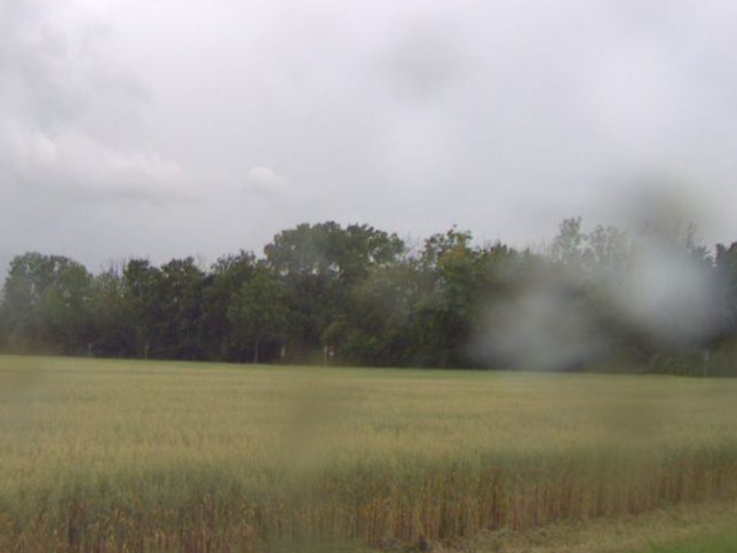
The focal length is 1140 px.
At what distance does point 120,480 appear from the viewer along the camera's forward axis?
29.2 ft

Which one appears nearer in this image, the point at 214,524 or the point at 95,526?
the point at 95,526

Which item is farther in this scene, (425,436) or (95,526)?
(425,436)

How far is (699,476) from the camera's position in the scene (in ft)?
57.2

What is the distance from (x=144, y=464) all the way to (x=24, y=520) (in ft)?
5.07

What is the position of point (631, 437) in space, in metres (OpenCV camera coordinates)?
(3.33, 2.09, 16.31)

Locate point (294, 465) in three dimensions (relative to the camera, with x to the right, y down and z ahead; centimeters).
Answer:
(-68, 169, 1077)

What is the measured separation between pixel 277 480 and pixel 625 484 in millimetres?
6993

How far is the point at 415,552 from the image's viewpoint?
444 inches

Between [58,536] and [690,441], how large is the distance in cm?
1148

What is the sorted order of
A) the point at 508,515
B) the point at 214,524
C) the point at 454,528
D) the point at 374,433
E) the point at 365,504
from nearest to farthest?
the point at 214,524, the point at 365,504, the point at 454,528, the point at 508,515, the point at 374,433

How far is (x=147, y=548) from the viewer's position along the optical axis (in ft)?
29.0

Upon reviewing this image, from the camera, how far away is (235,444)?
11488mm

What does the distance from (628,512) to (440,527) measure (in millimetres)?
4035

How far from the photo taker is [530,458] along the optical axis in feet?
46.6

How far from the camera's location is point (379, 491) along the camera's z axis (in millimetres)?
11742

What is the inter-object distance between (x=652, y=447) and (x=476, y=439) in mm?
3485

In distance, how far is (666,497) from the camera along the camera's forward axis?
55.1 feet

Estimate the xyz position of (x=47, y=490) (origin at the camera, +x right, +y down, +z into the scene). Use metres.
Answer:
(-2.35, 1.52, 8.15)

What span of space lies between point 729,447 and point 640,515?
400 cm

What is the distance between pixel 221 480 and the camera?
31.4ft

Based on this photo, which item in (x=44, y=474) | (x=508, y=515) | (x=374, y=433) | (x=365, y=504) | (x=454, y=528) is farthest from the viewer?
(x=374, y=433)
